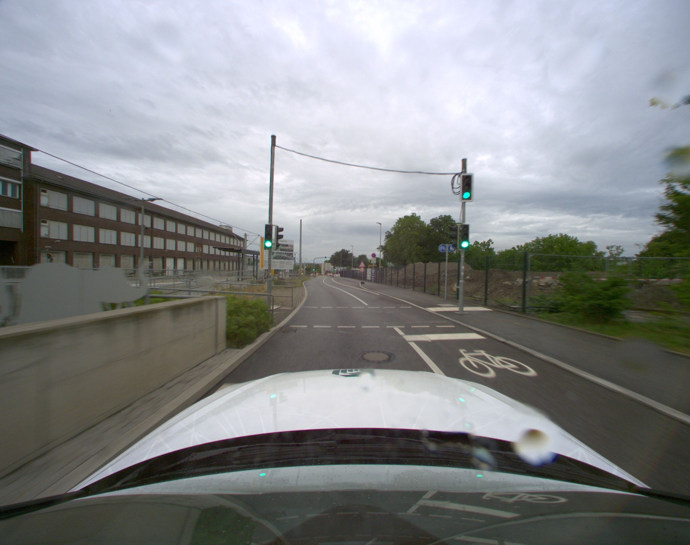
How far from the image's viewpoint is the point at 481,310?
947 centimetres

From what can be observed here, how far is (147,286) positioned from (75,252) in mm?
54579

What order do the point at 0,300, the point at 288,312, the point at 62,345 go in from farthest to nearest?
the point at 288,312, the point at 0,300, the point at 62,345

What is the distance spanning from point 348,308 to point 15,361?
9.35m

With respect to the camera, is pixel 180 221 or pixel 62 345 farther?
pixel 180 221

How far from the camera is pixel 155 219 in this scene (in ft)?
190

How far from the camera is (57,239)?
126ft

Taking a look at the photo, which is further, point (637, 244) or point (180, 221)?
point (180, 221)

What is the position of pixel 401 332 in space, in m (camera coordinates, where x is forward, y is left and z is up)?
(6.47, -1.28, -1.52)

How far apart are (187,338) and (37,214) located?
53.0 m

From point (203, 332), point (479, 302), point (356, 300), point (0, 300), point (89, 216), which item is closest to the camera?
point (203, 332)

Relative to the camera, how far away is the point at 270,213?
9.51 meters

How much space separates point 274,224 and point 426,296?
31.8 ft

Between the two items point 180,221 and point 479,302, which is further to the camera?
point 180,221

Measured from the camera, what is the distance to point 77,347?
7.49 ft

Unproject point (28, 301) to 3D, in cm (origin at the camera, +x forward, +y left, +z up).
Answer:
(484, 603, -56)

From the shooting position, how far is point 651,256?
8.68 meters

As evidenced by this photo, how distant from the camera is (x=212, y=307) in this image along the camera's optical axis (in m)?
4.40

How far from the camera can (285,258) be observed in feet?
86.4

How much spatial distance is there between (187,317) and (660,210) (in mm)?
14964

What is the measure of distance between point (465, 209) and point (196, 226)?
81.0m

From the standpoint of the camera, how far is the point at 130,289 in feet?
15.1

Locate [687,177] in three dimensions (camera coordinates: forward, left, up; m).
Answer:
(8.62, -11.27, 3.09)
